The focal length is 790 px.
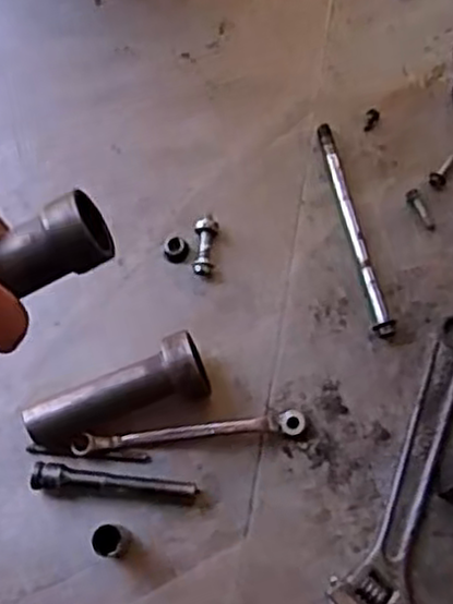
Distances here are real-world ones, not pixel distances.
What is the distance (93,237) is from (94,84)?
1.193ft

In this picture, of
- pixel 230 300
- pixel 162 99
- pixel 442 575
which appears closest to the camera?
pixel 442 575

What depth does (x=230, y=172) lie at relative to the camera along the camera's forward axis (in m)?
0.702

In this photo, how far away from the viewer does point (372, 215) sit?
2.227 ft

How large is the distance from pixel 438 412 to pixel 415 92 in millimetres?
292

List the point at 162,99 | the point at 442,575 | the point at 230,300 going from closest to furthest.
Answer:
the point at 442,575
the point at 230,300
the point at 162,99

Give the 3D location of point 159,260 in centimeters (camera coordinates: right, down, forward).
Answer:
(-5.7, -3.6, 68.1)

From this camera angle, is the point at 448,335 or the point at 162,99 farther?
the point at 162,99

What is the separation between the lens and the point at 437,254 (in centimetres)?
66.8

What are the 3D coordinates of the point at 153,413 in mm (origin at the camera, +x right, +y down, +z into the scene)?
(-59, 90, 632)

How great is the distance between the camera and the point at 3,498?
0.628m

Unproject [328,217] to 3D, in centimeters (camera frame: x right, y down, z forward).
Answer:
(8.7, -7.3, 68.5)

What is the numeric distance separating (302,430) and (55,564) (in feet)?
0.722

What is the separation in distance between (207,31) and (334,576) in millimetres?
494

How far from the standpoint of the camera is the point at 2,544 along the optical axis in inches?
24.40

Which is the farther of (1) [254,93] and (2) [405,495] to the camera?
(1) [254,93]

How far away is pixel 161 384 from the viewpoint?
2.025 feet

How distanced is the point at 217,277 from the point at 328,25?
26.5 centimetres

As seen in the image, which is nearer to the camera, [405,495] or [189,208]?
[405,495]

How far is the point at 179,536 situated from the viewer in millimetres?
611

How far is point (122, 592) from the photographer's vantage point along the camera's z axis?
1.978 ft

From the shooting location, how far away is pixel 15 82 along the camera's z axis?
734mm

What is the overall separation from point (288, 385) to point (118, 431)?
0.142m
